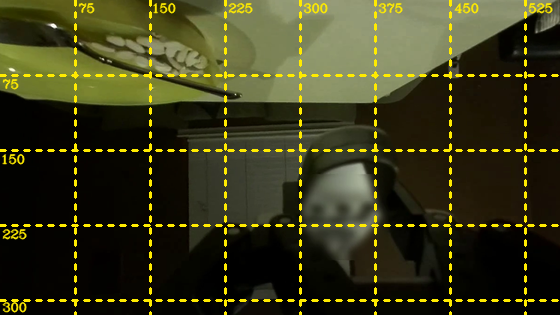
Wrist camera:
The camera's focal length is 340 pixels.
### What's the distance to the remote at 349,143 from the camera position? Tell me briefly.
Somewhere near 0.14 m.

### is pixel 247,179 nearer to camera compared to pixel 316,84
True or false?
False.

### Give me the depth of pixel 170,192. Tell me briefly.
2.28 m or so.

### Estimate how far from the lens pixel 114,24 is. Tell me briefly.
0.19 m or so.

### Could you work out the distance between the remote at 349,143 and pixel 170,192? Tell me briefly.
~2.28 m

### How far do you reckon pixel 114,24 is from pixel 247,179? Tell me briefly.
That's roughly 2.12 m.

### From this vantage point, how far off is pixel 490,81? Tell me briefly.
Approximately 2.39 m.

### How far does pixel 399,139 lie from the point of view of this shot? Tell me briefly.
Roughly 2.39 m.

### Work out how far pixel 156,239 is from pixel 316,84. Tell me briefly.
About 2.16 m apart.

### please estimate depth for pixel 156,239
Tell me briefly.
Looks like 2.25 m.

